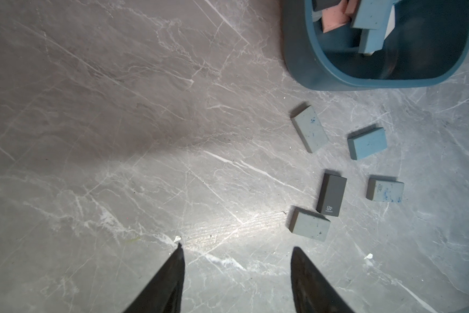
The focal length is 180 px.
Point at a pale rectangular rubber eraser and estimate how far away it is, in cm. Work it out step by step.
Pixel: (384, 190)
Edge pixels: (383, 201), (386, 180)
Span in pixels = sqrt((386 - 383)^2 + (201 - 180)^2) = 21 px
Actual span ≈ 2.5 cm
Depth = focal length * actual span / span in pixels = 180 * 2.5 / 21 = 21.4 cm
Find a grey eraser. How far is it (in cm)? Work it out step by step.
Pixel: (310, 223)
Edge pixels: (291, 218), (328, 229)
Span in pixels = sqrt((328 - 291)^2 + (229 - 218)^2) = 39 px
Actual span ≈ 4.6 cm
Depth = focal length * actual span / span in pixels = 180 * 4.6 / 39 = 21.2 cm
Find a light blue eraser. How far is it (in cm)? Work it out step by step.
Pixel: (368, 143)
Edge pixels: (349, 150), (385, 137)
Span in pixels = sqrt((385 - 349)^2 + (150 - 137)^2) = 38 px
Actual span ≈ 4.7 cm
Depth = focal length * actual span / span in pixels = 180 * 4.7 / 38 = 22.3 cm
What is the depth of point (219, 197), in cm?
19.6
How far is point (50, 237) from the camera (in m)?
0.169
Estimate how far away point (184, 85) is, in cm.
18.0
